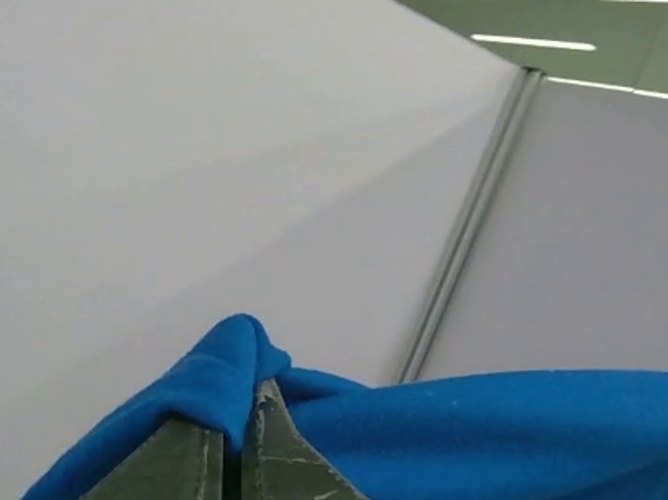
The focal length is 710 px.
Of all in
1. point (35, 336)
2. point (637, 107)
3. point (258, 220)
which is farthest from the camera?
point (637, 107)

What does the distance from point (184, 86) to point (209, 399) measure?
0.747 metres

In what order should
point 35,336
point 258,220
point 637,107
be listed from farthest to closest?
point 637,107, point 258,220, point 35,336

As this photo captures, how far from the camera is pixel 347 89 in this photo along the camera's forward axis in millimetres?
967

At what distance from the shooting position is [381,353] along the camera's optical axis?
1.187 meters

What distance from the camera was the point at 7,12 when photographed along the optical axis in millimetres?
671

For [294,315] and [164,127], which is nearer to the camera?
[164,127]

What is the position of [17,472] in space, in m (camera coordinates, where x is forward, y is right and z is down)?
(0.836, -0.402, 0.283)

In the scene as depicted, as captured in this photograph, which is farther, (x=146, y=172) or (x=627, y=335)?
(x=627, y=335)

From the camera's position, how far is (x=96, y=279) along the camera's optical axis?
2.697ft

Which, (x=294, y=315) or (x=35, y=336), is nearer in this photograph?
(x=35, y=336)

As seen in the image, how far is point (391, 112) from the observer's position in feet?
3.373

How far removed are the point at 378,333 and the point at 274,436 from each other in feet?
3.515

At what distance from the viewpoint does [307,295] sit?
1.042 metres

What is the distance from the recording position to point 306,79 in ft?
3.021

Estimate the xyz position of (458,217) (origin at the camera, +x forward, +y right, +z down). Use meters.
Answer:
(1.190, 0.194, -0.051)

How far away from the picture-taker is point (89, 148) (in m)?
0.768

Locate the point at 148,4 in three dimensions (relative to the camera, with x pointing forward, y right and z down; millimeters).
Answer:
(760, -202, -265)

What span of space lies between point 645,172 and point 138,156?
68.8 cm

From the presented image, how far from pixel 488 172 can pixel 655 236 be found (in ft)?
0.892

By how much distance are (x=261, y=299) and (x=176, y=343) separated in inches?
5.42

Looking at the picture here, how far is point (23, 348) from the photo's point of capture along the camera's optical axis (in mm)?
792

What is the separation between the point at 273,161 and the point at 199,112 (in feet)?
0.427
